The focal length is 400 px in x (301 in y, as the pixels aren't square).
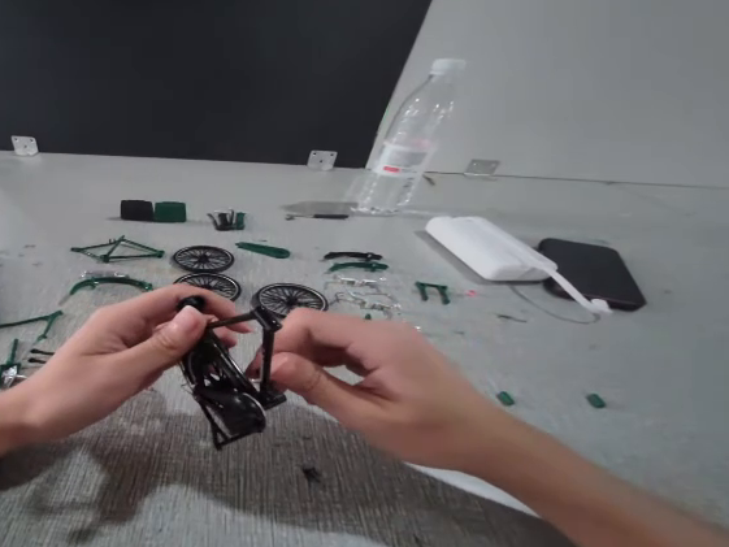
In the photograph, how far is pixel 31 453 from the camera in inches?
6.72

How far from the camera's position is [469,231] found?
0.574 m

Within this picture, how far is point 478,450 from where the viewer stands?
0.649 feet

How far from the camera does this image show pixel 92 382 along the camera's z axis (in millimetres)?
146

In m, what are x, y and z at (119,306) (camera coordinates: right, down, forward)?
(-0.114, 0.019, 0.171)

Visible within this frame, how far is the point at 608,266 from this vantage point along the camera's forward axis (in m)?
0.591

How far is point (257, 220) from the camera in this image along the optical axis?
54.7 centimetres

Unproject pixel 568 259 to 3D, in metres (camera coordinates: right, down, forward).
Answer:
(0.203, -0.014, 0.586)

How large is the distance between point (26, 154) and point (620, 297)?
3.047ft

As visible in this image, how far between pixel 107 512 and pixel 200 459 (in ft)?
0.206

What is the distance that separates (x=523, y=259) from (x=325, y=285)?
0.205 metres

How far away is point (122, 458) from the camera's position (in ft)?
0.632

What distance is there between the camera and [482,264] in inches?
20.52

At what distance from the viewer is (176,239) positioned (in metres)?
0.446

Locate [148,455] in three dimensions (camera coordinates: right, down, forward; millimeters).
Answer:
(-119, 143, 201)
